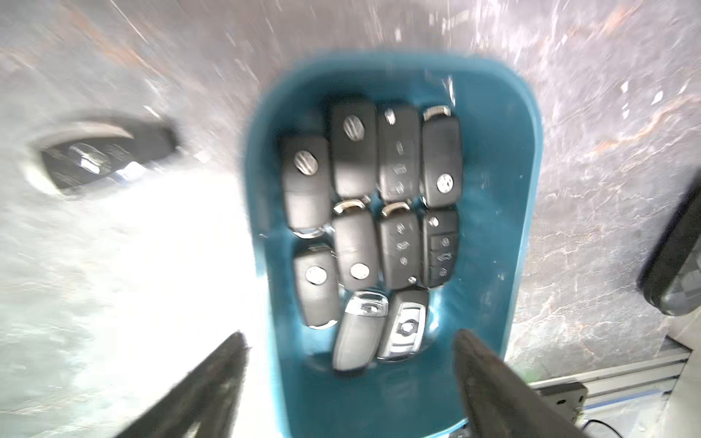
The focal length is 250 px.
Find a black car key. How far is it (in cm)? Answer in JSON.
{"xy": [441, 137], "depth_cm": 17.7}
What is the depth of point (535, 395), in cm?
6.4
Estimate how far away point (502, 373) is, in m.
0.071
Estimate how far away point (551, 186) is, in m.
0.236
